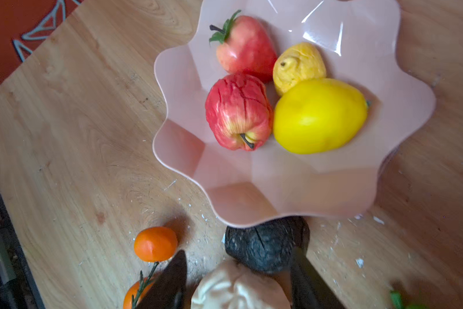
Query: If something were placed exactly halfway between the lemon at x=321, y=111 and the wrinkled red apple at x=240, y=114, would it appear to the left of the lemon at x=321, y=111?
Result: yes
Query: Reading the objects left to right like words in a sentence, does the wrinkled red apple at x=240, y=114 come after or before the lemon at x=321, y=111?
Result: before
